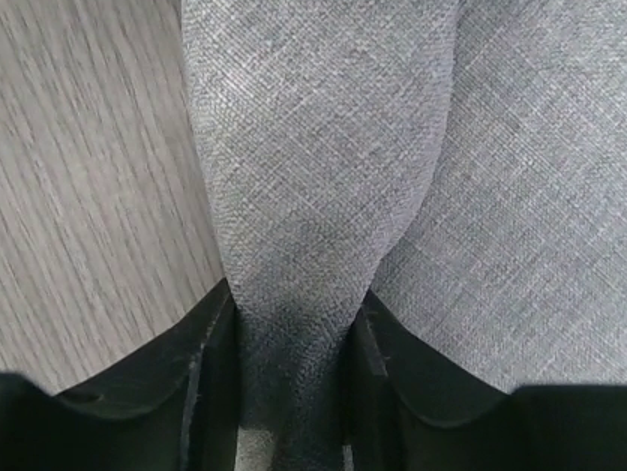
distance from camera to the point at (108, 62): 138 mm
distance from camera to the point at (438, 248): 152 mm
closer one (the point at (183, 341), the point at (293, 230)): the point at (183, 341)
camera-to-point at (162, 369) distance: 87 mm
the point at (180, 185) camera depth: 145 mm
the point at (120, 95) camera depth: 140 mm
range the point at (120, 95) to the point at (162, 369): 79 mm
